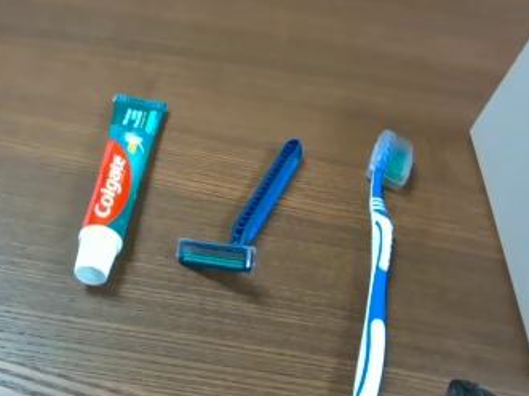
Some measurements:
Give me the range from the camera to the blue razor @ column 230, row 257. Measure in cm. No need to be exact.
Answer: About 26 centimetres.
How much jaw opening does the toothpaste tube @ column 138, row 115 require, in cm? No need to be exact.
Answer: Approximately 2 centimetres.
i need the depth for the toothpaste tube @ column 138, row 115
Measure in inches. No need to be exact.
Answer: Roughly 13 inches from the viewpoint.
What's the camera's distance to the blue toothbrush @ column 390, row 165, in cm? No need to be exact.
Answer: The blue toothbrush @ column 390, row 165 sits about 31 centimetres away.
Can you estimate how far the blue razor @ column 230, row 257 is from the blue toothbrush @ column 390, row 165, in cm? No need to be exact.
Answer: Best guess: 13 centimetres.
